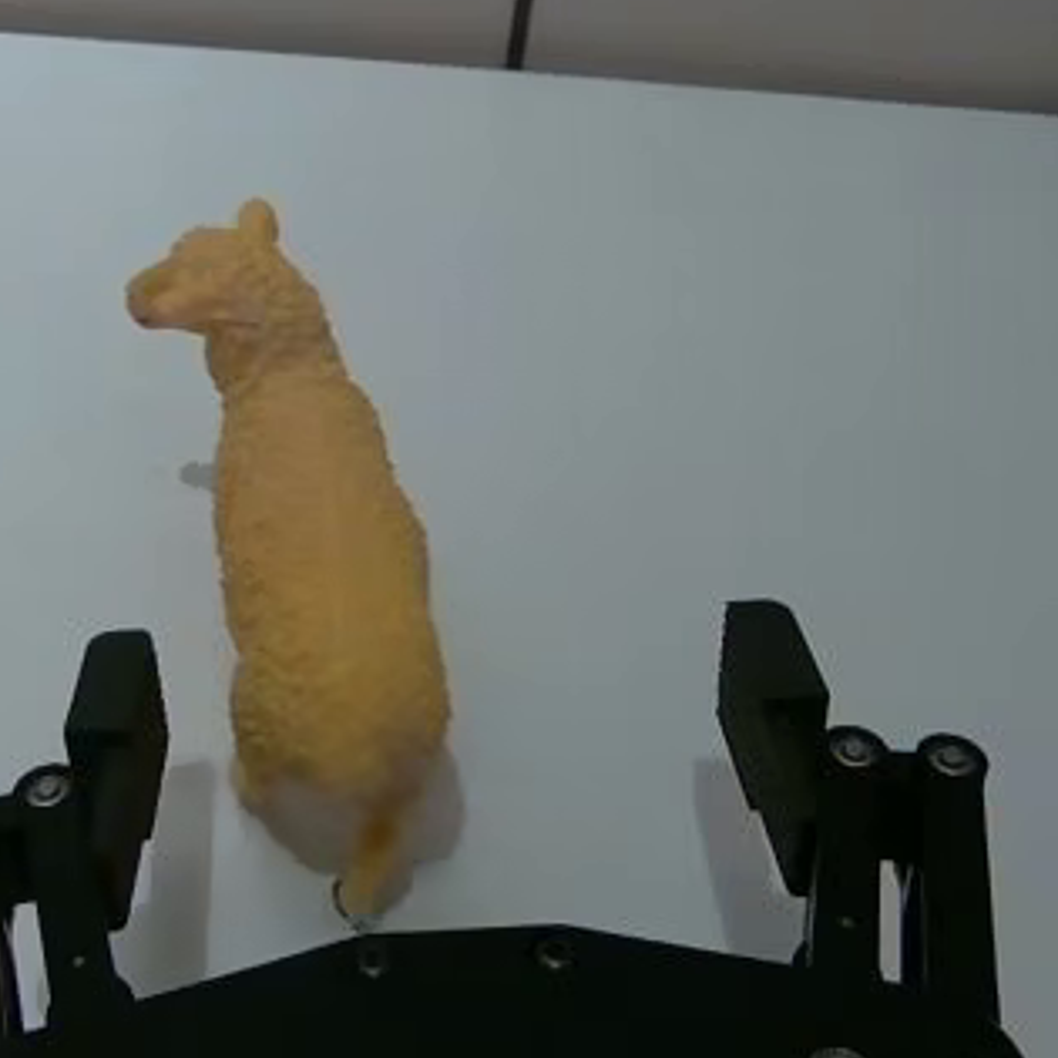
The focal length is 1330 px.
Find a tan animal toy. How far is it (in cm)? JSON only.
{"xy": [340, 703], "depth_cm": 15.3}
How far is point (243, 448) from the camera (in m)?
0.180
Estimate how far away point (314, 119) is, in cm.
31.5
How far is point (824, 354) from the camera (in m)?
0.277
